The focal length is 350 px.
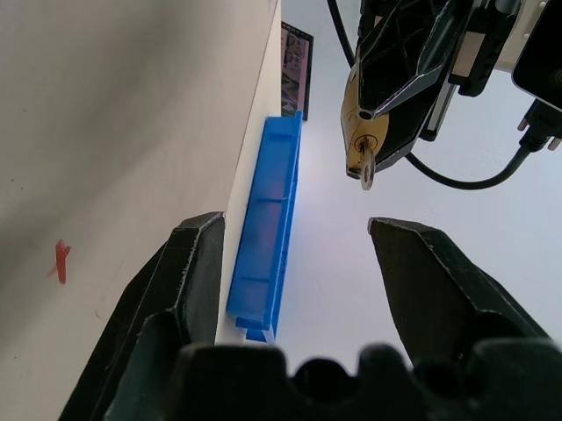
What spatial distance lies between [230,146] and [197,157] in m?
0.103

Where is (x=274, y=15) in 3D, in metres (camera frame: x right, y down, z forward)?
(-0.004, -0.294, 0.518)

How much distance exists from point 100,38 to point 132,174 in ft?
0.192

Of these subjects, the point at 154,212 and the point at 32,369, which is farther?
the point at 154,212

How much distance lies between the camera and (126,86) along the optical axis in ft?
0.494

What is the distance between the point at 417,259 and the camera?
77 millimetres

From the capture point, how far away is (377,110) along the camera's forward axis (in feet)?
0.319

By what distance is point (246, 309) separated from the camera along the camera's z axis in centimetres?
41.8

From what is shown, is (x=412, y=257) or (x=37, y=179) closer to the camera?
(x=412, y=257)

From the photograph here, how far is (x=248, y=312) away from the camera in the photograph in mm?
416

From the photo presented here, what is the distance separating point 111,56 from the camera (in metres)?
0.137

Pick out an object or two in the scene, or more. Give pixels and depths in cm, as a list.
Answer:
- padlock (362, 132): 10.5 cm

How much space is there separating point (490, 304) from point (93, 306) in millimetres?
140

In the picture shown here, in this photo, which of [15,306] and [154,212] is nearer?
[15,306]

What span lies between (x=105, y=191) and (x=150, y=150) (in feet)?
0.143

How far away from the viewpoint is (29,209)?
0.105 m

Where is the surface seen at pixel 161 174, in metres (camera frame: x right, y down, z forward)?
(-0.065, -0.020, 0.193)

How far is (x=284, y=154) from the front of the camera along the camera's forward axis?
521 millimetres
